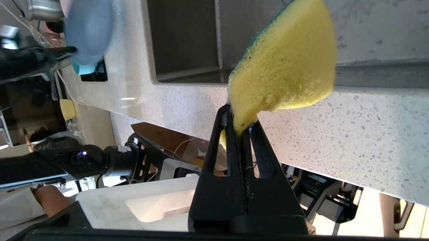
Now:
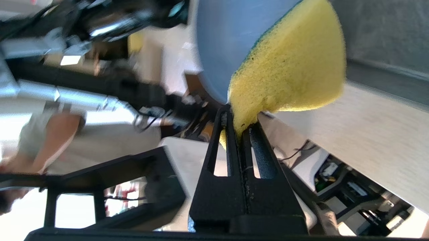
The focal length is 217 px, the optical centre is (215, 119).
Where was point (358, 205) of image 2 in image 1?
[322, 193]
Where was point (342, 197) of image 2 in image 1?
[307, 191]
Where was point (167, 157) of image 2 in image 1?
[81, 209]
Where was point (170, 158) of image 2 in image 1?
[84, 209]
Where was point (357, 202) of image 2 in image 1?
[320, 190]
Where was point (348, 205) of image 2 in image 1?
[314, 196]
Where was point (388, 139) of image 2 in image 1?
[272, 121]
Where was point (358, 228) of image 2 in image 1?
[335, 215]
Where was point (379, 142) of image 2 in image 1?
[269, 127]
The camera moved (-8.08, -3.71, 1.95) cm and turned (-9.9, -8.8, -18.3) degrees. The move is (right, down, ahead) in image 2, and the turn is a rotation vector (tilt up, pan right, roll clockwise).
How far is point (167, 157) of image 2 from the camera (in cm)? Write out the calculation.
Match in image 1: (81, 209)
Lens distortion: small
Corrected for the turn = (81, 209) rotated by (9.9, 8.8, 18.3) degrees = (114, 127)
Disparity in x = 114 − 167 = -53 px
Pixels from centre = 114 − 215 = -101 px
Depth = (focal length × move right − pixels from centre × move ahead) / disparity = (217 × (-8.08) − (-101) × 1.95) / (-53) = (-1753.36 − (-196.95)) / (-53) = -1556.41 / (-53) = 29.4 cm
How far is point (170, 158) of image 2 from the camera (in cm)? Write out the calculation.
Match in image 1: (84, 209)
Lens distortion: small
Corrected for the turn = (84, 209) rotated by (9.9, 8.8, 18.3) degrees = (116, 128)
Disparity in x = 116 − 170 = -54 px
Pixels from centre = 116 − 215 = -99 px
Depth = (focal length × move right − pixels from centre × move ahead) / disparity = (217 × (-8.08) − (-99) × 1.95) / (-54) = (-1753.36 − (-193.05)) / (-54) = -1560.31 / (-54) = 28.9 cm
